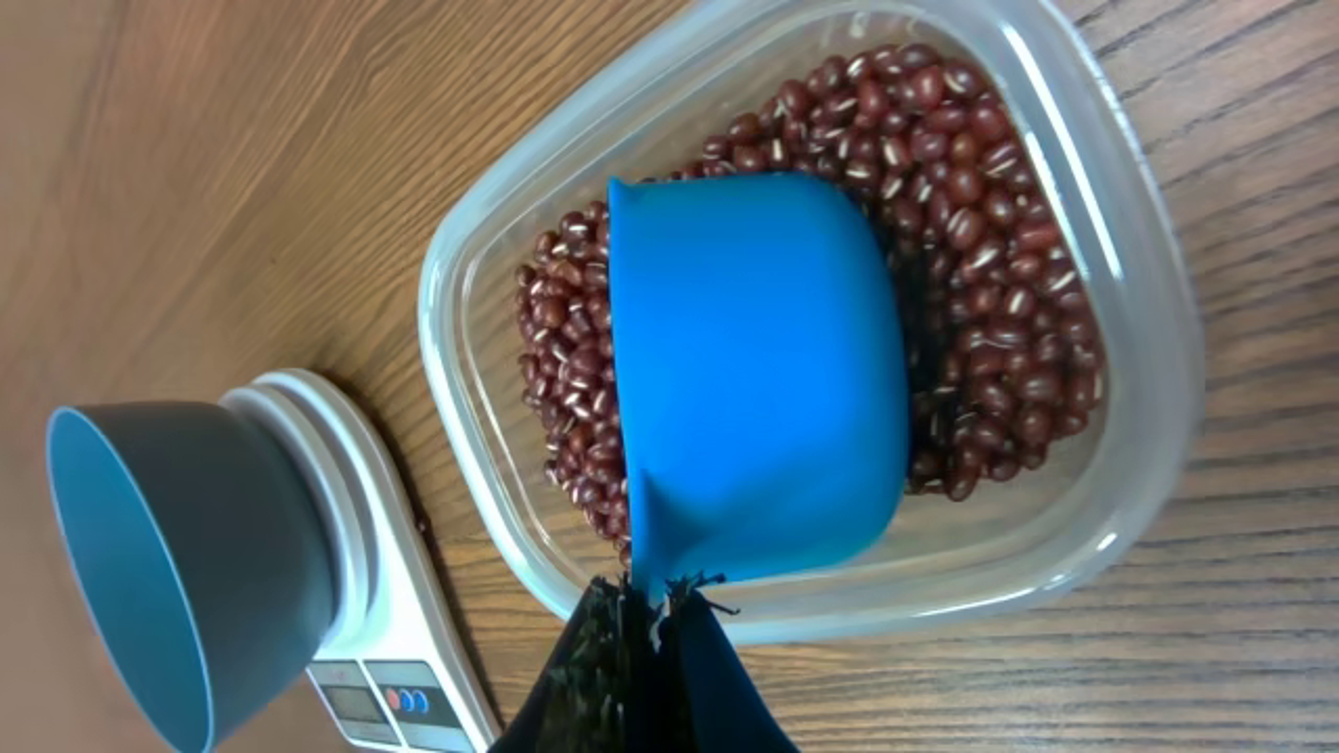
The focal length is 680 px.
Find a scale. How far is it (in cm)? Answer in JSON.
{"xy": [388, 670], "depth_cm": 35.0}
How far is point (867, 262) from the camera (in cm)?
12.3
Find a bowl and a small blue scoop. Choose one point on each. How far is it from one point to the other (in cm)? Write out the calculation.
Bowl: pixel (973, 557), depth: about 11.8 cm
Small blue scoop: pixel (760, 369), depth: about 11.2 cm
Gap in the image plane: about 5.1 cm
Depth gap = 11.8 - 11.2 = 0.6 cm
Distance = sqrt(gap in the image plane^2 + depth gap^2) = sqrt(5.1^2 + 0.6^2) = 5.1 cm
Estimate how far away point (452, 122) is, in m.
0.264
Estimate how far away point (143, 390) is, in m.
0.539
